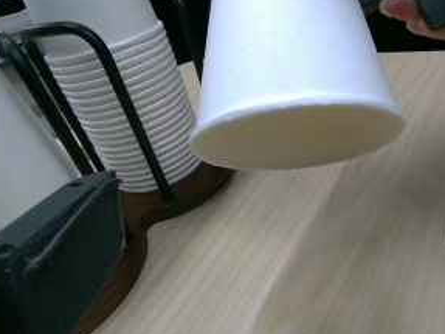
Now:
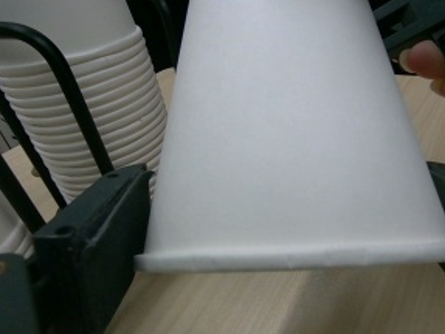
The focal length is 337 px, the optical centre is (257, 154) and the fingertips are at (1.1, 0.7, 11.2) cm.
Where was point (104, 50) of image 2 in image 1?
[135, 40]
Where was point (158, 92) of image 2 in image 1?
[179, 76]
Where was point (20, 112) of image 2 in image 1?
[70, 96]
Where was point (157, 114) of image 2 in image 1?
[178, 94]
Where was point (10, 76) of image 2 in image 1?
[63, 66]
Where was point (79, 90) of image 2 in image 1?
[119, 74]
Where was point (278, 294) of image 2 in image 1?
[288, 230]
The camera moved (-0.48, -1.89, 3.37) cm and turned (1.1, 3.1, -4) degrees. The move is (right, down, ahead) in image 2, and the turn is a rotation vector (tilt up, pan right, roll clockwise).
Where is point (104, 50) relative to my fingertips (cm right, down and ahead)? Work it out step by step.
In image 1: (135, 40)
Lens distortion: small
With the camera's turn undone = (135, 40) rotated by (-1.1, -3.1, 4) degrees = (123, 36)
Disparity in x = 123 - 104 = 19 px
Pixels from centre = 123 - 257 = -134 px
Depth = (focal length * move right - pixels from centre * move ahead) / disparity = (337 * (-0.48) - (-134) * 3.37) / 19 = (-161.76 - (-451.58)) / 19 = 289.82 / 19 = 15.3 cm
Right of the camera = (x - centre x) * depth / focal length = (104 - 257) * 15.3 / 337 = -6.9 cm
Down from the camera = (y - centre y) * depth / focal length = (50 - 154) * 15.3 / 337 = -4.7 cm
From the fingertips = (right, down, depth) - fingertips = (-6.9, -4.7, 15.3) - (1.1, 0.7, 11.2) = (-8.0, -5.4, 4.1) cm
Between the fingers? no
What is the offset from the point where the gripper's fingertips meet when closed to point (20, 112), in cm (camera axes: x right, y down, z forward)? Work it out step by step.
In image 1: (70, 96)
Lens distortion: small
With the camera's turn undone = (70, 96) rotated by (-1.1, -3.1, 4) degrees = (51, 87)
Disparity in x = 51 - 20 = 31 px
Pixels from centre = 51 - 257 = -206 px
Depth = (focal length * move right - pixels from centre * move ahead) / disparity = (337 * (-0.48) - (-206) * 3.37) / 31 = (-161.76 - (-694.22)) / 31 = 532.46 / 31 = 17.2 cm
Right of the camera = (x - centre x) * depth / focal length = (20 - 257) * 17.2 / 337 = -12.1 cm
Down from the camera = (y - centre y) * depth / focal length = (112 - 154) * 17.2 / 337 = -2.1 cm
From the fingertips = (right, down, depth) - fingertips = (-12.1, -2.1, 17.2) - (1.1, 0.7, 11.2) = (-13.2, -2.8, 6.0) cm
Between the fingers? no
